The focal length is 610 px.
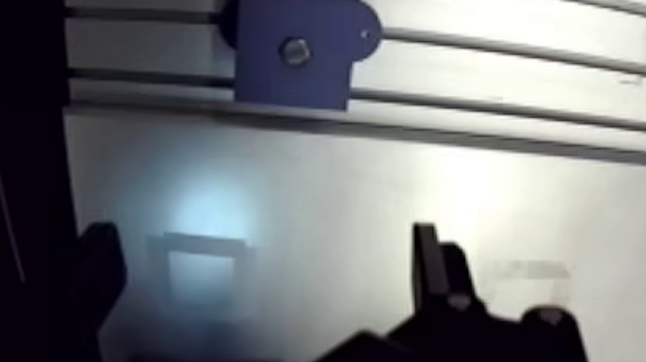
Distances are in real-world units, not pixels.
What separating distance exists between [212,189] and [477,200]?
0.22m

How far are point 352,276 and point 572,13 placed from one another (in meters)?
0.29

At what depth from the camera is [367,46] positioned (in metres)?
0.43

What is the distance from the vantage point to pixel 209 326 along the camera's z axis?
0.56m

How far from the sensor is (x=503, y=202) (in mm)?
489

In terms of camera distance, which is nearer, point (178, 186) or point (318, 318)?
point (178, 186)

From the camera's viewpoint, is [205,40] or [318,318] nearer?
[205,40]

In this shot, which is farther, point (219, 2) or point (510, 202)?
point (510, 202)

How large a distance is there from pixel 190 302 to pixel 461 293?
45.6cm

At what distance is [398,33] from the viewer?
442mm

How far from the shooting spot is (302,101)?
1.268ft

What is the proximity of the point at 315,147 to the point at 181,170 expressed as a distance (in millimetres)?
111

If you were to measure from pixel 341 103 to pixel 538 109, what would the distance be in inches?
7.10

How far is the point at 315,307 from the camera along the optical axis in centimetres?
54.5

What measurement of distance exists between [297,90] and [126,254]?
0.24 metres

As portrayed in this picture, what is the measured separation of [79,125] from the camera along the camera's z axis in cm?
46.0

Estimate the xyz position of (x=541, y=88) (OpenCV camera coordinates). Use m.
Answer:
(0.172, -0.073, 0.452)

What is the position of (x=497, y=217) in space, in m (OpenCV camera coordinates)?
(0.147, 0.032, 0.496)

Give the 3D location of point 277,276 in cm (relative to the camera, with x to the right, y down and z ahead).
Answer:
(-4.1, 8.4, 52.8)

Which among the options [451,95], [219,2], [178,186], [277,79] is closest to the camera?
[277,79]

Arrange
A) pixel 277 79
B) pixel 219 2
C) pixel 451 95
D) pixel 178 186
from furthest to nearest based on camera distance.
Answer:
1. pixel 178 186
2. pixel 451 95
3. pixel 219 2
4. pixel 277 79

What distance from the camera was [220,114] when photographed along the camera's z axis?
466 millimetres

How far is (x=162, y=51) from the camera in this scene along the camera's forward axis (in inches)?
17.48
